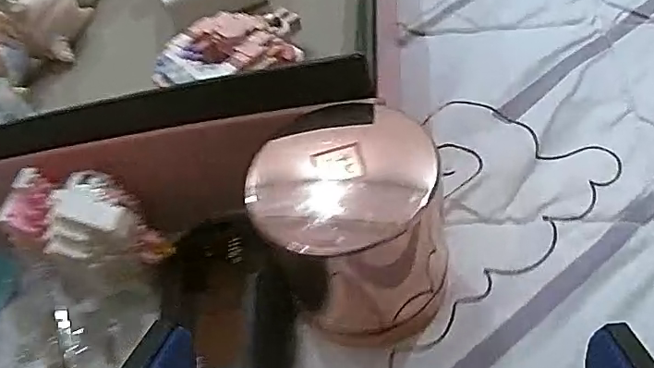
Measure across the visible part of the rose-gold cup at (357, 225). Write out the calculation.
Actual span ≈ 4.1 cm
Opposite edges: (285, 268), (440, 176)
Apparent span = √((440 - 285)² + (268 - 176)²) = 180 px
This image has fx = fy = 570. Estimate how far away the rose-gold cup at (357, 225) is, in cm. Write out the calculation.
Distance = focal length · actual span / apparent span = 570 · 4.1 / 180 = 13.0 cm
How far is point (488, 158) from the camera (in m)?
0.184
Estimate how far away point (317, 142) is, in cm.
13.7
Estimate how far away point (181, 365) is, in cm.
10.5
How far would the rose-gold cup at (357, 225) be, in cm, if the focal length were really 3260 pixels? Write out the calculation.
Distance = focal length · actual span / apparent span = 3260 · 4.1 / 180 = 74.3 cm
